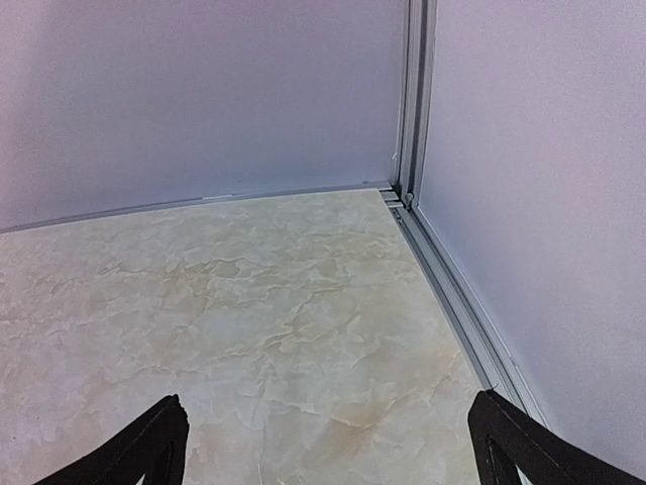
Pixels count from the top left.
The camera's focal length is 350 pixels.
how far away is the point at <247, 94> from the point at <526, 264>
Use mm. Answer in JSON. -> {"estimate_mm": 360}
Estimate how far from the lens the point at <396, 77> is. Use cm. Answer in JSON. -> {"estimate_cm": 40.9}
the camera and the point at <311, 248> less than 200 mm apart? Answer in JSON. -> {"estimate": false}
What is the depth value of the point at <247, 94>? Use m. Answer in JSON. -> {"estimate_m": 0.395}
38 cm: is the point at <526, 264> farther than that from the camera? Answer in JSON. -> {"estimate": false}
